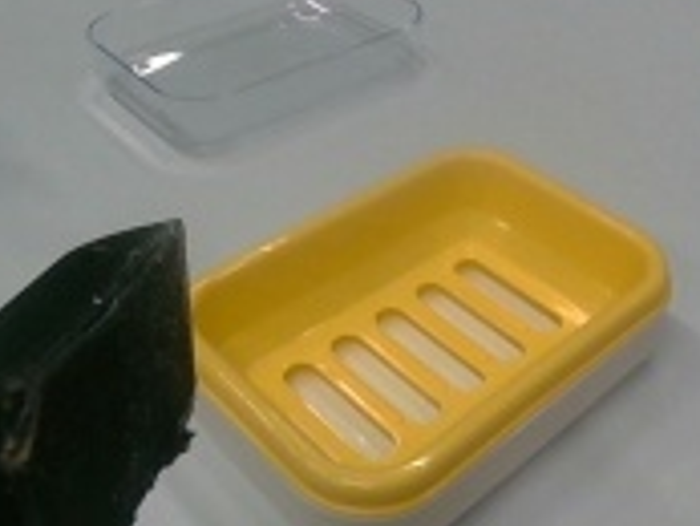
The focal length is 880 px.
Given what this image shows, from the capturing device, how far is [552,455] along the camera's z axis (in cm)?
24.4

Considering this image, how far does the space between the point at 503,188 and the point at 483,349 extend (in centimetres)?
5.9

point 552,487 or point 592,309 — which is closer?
point 552,487

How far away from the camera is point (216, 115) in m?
0.384

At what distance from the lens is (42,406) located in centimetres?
6.1

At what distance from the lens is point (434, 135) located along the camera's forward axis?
37.0 cm

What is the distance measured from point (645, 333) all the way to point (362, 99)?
0.635 ft

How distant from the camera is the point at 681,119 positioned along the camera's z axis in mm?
377

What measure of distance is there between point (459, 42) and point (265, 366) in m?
0.242

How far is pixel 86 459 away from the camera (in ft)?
0.227

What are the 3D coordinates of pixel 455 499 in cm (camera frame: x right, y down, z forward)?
(2.6, 5.6, 21.0)

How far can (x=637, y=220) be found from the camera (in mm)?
324

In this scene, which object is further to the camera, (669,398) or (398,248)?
(398,248)

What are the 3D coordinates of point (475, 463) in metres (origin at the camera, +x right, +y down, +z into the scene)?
(0.030, 0.047, 0.207)

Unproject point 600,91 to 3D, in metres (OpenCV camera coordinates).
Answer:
(0.117, -0.080, 0.397)

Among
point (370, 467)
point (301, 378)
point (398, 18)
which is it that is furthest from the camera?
point (398, 18)

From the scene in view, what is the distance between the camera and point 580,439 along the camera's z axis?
24.8 cm

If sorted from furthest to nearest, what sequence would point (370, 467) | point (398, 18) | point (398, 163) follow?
point (398, 18) → point (398, 163) → point (370, 467)

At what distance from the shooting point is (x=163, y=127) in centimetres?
37.8

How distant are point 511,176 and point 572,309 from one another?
0.161ft

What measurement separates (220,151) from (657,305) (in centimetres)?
19.5

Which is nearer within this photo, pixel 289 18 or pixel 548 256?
pixel 548 256

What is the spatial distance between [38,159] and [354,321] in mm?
167
